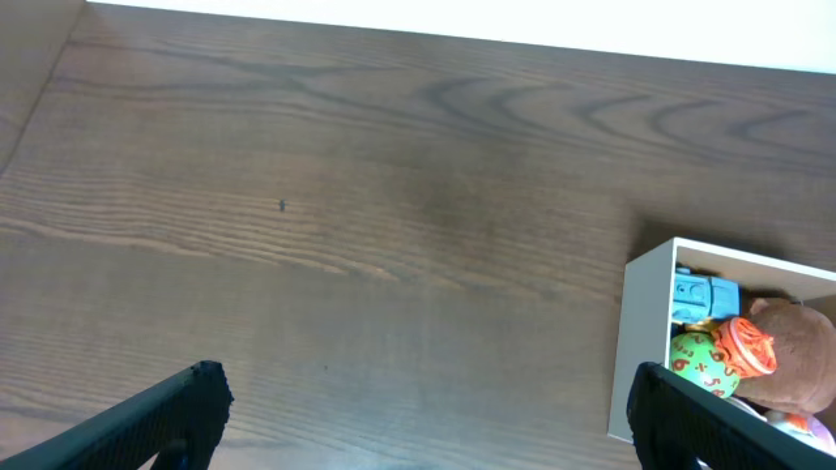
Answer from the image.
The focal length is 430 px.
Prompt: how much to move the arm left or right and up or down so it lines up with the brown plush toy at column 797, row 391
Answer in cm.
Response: Translate 33.3 cm right and 21.4 cm down.

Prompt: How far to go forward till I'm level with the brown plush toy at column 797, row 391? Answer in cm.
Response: 20.2 cm more.

